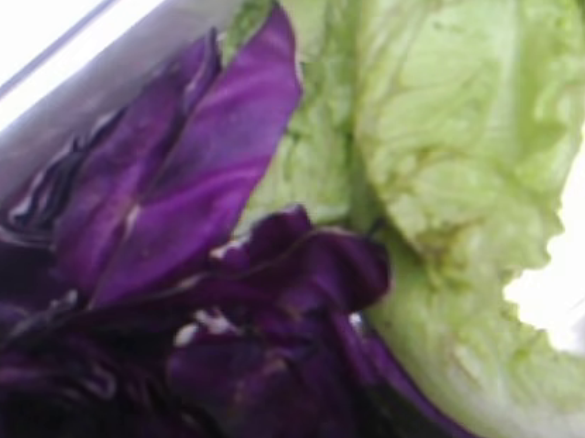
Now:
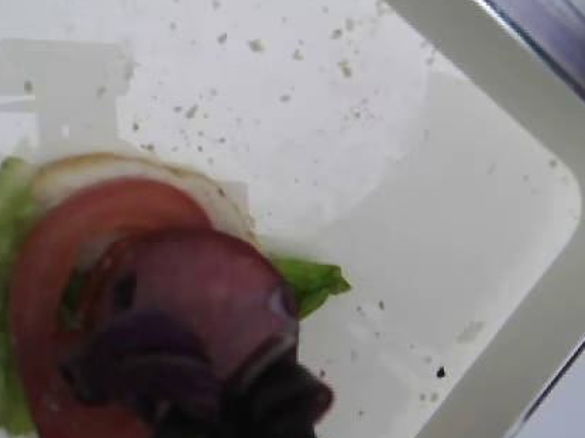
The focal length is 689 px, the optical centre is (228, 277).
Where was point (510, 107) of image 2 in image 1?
out of view
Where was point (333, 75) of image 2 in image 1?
out of view
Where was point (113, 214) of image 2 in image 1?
out of view
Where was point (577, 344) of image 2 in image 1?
out of view
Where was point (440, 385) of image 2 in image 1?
out of view
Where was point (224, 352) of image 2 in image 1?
moved
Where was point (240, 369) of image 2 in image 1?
moved
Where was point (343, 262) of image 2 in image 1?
out of view
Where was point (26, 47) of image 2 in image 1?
out of view
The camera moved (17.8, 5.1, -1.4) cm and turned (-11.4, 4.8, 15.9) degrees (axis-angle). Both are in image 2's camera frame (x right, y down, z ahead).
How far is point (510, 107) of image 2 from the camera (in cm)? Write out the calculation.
Match in image 1: out of view, so can't triangulate
Depth by eye ≈ 21.5 cm
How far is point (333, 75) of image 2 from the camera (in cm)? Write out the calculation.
Match in image 1: out of view, so can't triangulate
Depth by eye ≈ 20.2 cm
